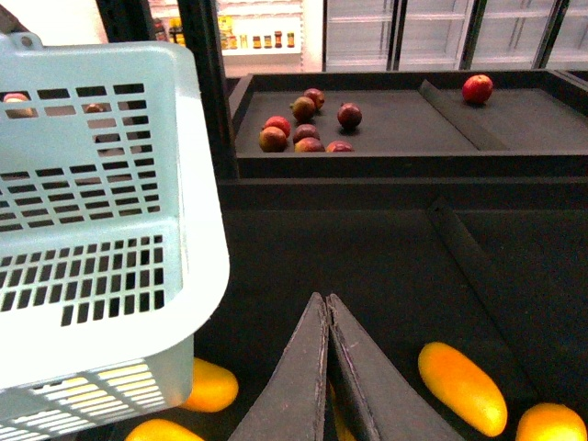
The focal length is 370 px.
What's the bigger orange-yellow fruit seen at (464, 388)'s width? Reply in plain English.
The bigger orange-yellow fruit seen at (464, 388) has a width of 2.4in.

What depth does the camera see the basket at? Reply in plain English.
The depth of the basket is 15.6in.

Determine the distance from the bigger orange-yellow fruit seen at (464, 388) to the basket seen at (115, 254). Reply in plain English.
The distance of the bigger orange-yellow fruit seen at (464, 388) from the basket seen at (115, 254) is about 17.1in.

